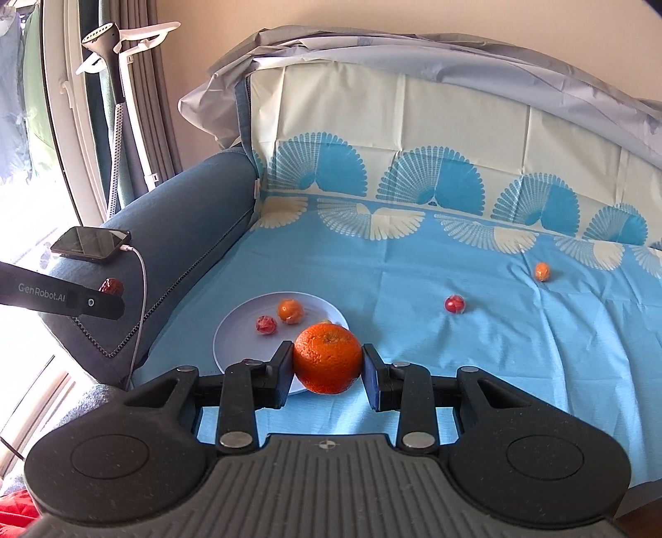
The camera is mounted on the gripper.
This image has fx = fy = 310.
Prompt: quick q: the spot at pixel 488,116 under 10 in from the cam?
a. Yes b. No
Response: b

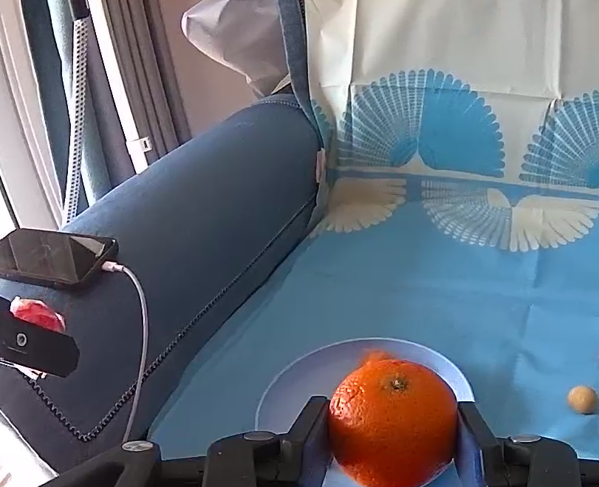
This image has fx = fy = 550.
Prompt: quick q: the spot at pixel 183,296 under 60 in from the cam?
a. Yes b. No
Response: a

